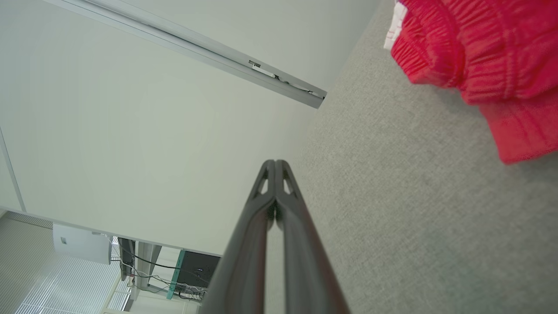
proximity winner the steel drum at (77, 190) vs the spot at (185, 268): can't see any steel drum
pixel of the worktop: (414, 209)
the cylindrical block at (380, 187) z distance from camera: no cylindrical block in view
